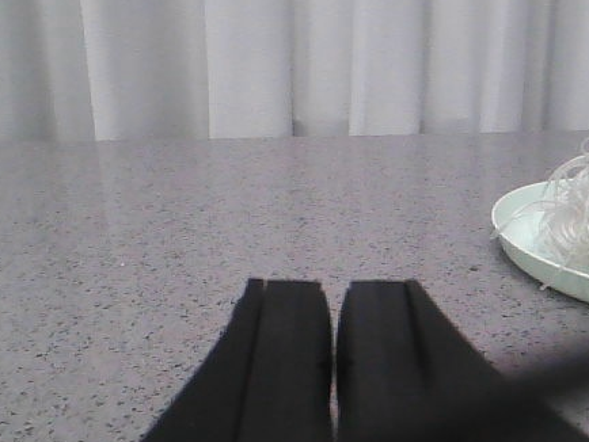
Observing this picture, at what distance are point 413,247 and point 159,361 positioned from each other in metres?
0.18

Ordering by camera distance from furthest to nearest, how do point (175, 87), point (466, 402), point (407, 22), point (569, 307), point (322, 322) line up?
1. point (175, 87)
2. point (407, 22)
3. point (569, 307)
4. point (322, 322)
5. point (466, 402)

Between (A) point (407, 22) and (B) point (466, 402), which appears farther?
(A) point (407, 22)

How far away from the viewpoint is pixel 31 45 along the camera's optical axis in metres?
0.73

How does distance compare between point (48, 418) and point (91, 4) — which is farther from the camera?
point (91, 4)

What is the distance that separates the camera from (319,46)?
723mm

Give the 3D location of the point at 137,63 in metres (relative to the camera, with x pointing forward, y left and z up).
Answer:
(0.725, 0.170, 0.172)

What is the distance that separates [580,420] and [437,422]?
212 millimetres

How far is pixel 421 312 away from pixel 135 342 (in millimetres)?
260

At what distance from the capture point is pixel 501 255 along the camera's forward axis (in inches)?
16.07

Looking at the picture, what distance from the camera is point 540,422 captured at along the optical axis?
2.90 inches

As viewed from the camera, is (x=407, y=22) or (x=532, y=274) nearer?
(x=532, y=274)

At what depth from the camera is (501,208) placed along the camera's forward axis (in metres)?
0.43

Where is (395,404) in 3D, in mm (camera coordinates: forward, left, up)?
(84, -13, -23)

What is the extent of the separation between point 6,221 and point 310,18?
0.37m

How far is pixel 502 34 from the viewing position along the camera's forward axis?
68.0cm

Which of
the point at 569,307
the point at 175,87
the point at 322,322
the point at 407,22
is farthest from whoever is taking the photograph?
the point at 175,87

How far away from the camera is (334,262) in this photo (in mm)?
414

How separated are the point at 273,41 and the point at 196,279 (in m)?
0.38

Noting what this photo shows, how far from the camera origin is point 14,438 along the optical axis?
0.908 feet

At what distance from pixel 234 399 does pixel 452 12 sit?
2.276 ft

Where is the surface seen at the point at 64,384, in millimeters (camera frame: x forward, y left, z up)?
(309, 101, -71)

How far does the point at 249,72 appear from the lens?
0.72 metres
